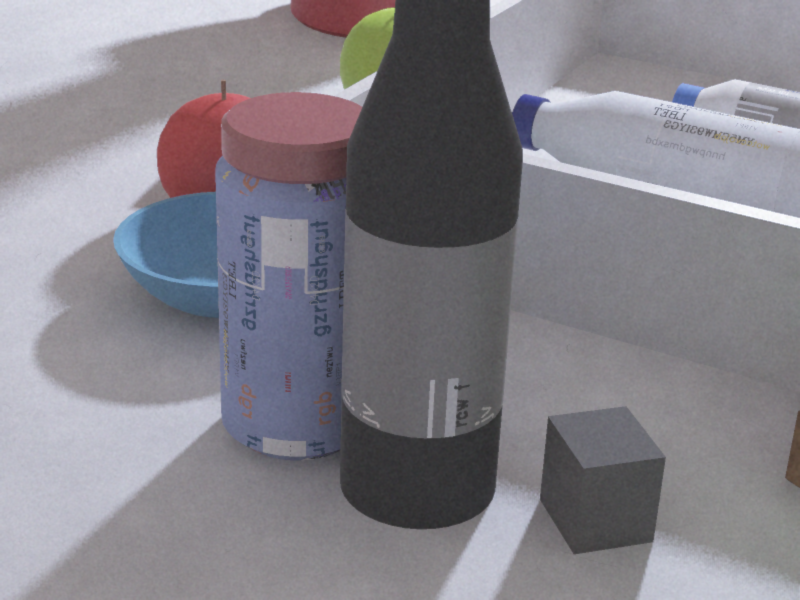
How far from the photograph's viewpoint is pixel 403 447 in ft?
1.713

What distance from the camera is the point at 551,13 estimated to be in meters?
0.924

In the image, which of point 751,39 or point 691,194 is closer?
point 691,194

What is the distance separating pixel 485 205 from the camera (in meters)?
0.482

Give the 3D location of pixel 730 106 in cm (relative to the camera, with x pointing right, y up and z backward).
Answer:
(18.6, 10.9, -82.6)

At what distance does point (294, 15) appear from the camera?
1.064 metres

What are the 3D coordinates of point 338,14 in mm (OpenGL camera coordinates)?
(-43, 200, -1028)

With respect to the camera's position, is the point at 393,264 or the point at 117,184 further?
the point at 117,184

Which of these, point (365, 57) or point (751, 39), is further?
point (751, 39)

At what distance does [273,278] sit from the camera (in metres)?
0.530

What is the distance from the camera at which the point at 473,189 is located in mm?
477

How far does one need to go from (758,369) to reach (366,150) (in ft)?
0.796

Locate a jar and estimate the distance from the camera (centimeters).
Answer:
[283, 271], 52.8 centimeters

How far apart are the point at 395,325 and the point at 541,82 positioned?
0.472m

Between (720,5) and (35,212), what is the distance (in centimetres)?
47.2

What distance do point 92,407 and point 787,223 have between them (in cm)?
29.6

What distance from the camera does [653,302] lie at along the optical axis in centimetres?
65.1

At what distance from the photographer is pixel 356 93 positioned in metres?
0.724
